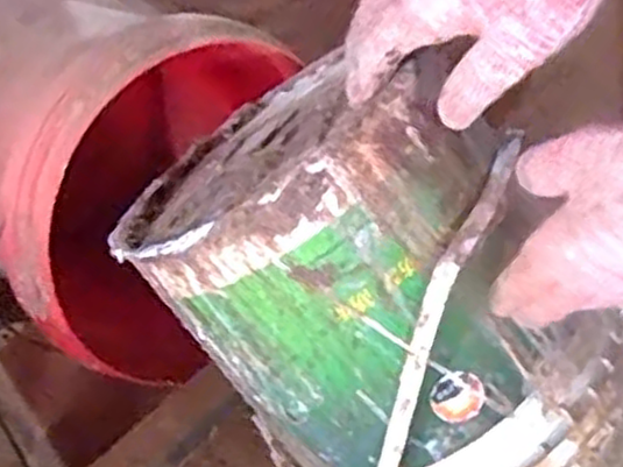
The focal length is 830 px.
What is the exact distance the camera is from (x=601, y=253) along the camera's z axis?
14.43 inches

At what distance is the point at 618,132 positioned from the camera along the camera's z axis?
13.89 inches

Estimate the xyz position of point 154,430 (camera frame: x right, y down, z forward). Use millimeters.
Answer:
(-125, 161, 681)

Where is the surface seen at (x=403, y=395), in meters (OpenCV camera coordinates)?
(0.051, 0.088, 0.444)

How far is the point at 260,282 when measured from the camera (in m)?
0.446

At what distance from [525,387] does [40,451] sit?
18.86 inches

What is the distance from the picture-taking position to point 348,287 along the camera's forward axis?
0.444 m

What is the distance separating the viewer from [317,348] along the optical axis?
46.1 centimetres

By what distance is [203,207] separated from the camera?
492mm

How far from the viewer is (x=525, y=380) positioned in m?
0.478

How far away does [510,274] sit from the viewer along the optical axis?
422mm

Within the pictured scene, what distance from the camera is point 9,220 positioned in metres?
0.608

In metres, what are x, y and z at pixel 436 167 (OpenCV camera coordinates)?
(0.070, -0.036, 0.451)

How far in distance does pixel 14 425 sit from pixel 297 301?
0.442 m
